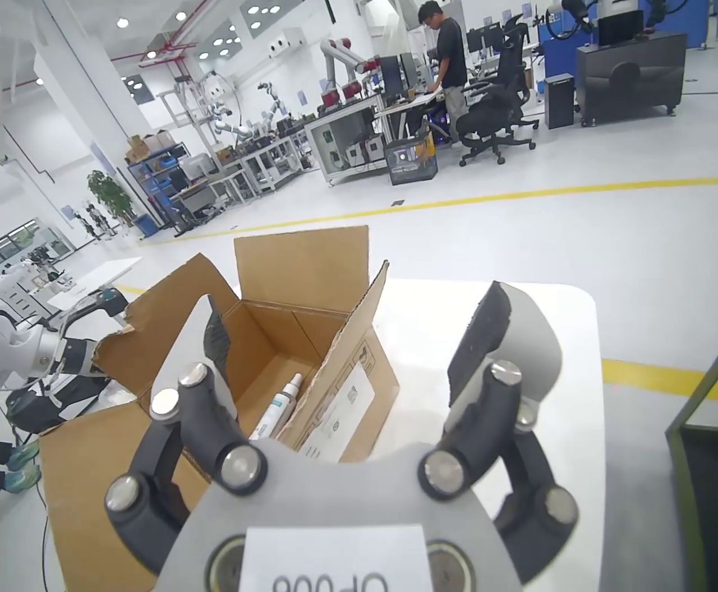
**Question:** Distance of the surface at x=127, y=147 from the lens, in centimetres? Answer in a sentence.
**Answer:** Along the camera's viewing axis, the surface at x=127, y=147 is 464.3 cm out.

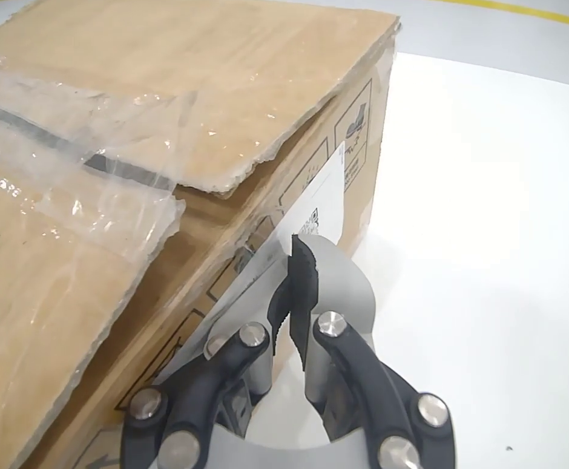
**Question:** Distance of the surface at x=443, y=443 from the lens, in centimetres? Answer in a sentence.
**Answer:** Along the camera's viewing axis, the surface at x=443, y=443 is 5.7 cm out.

